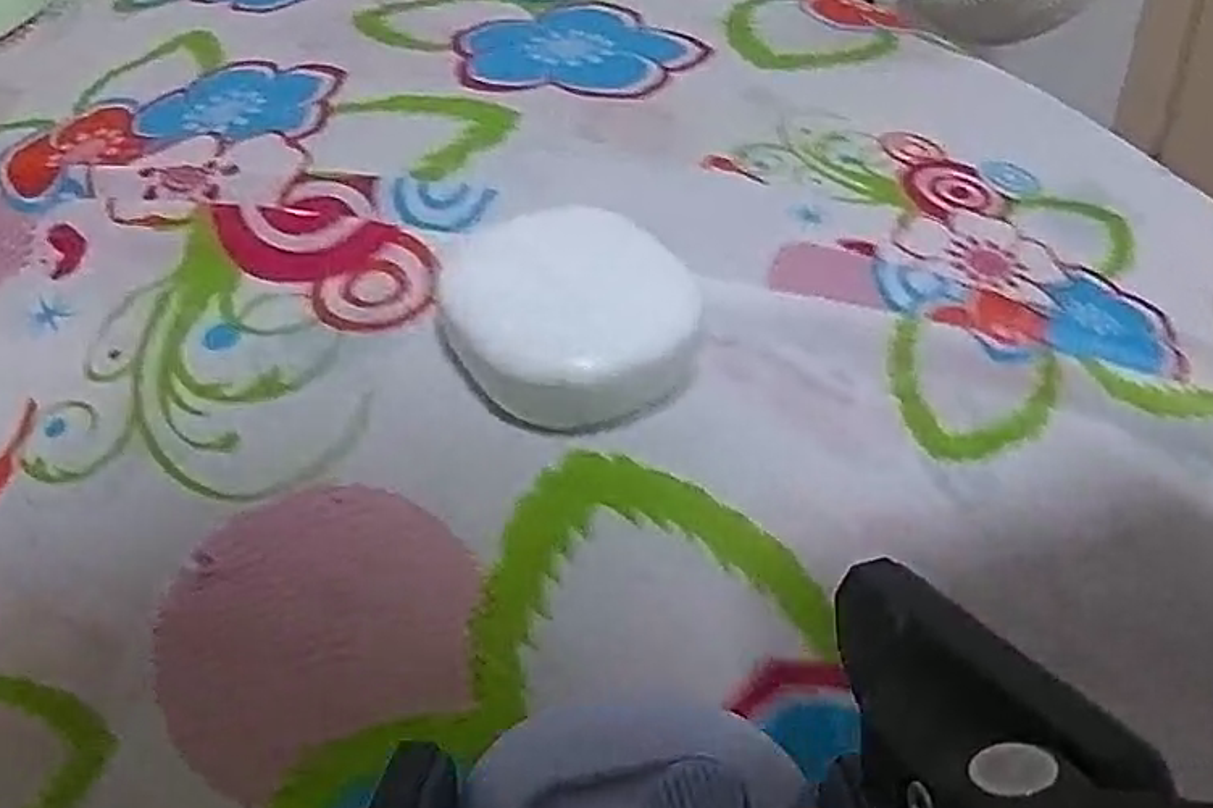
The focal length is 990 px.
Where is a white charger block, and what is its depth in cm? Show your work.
Pixel: (568, 315)
Opposite edges: (454, 351), (698, 283)
Apparent span = √((698 − 454)² + (351 − 283)²) = 253 px
True span ≈ 4.7 cm
Distance = focal length × true span ÷ apparent span = 990 × 4.7 ÷ 253 = 18.4 cm
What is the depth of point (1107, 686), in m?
0.14
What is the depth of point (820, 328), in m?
0.20
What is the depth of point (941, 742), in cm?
8.6
